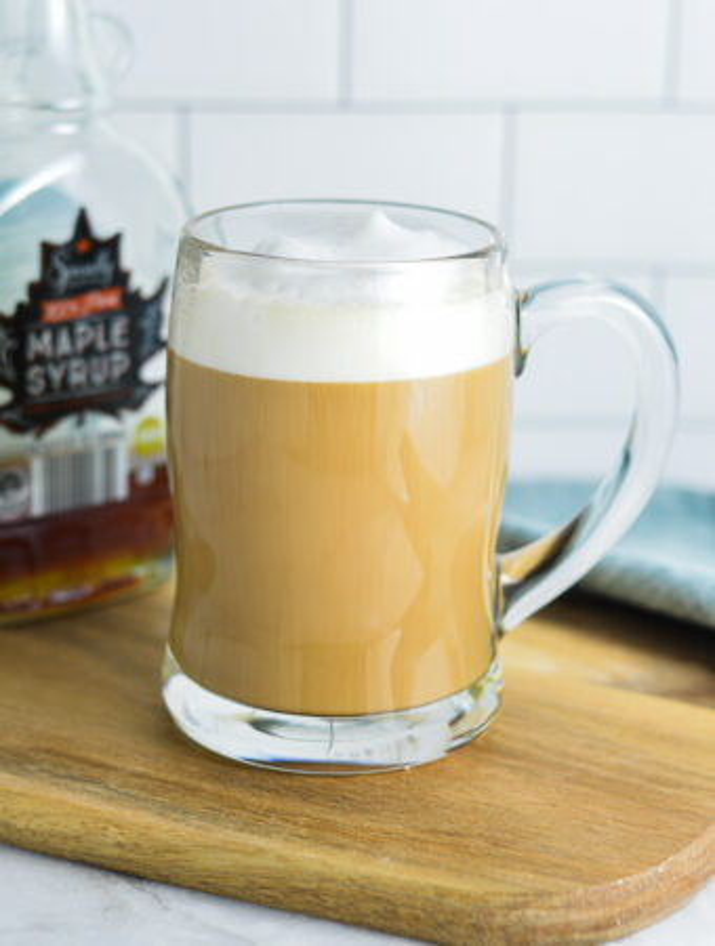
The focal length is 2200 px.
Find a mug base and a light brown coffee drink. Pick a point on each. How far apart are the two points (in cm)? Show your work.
Mug base: pixel (329, 732), depth ~ 51.4 cm
Light brown coffee drink: pixel (337, 535), depth ~ 50.0 cm
Difference across the image ~ 4.7 cm
Depth difference = 51.4 - 50.0 = 1.4 cm
Distance = sqrt(difference across the image**2 + depth difference**2) = sqrt(4.7**2 + 1.4**2) = 4.9 cm
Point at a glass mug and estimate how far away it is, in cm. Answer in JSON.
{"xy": [366, 478], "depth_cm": 49.5}
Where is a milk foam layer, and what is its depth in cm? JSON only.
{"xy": [343, 307], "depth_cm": 48.3}
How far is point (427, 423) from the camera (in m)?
0.495
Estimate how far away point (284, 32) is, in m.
0.746
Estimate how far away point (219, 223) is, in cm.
52.7
